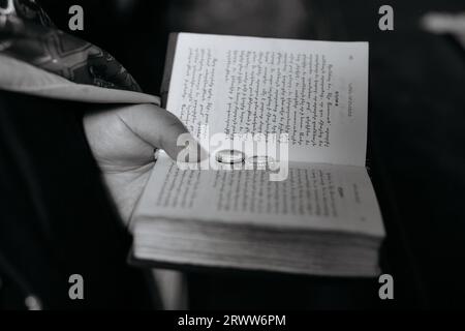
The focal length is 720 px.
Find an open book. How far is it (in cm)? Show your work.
Location: (249, 199)
Endpoints: (253, 269), (280, 39)
Size in the image = √((280 − 253)² + (269 − 39)²) = 232 px
Real size ≈ 17.5 cm
Distance = focal length × real size / size in the image = 720 × 17.5 / 232 = 54.3 cm
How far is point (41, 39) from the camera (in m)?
0.519
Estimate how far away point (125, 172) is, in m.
0.598
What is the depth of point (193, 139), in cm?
57.9
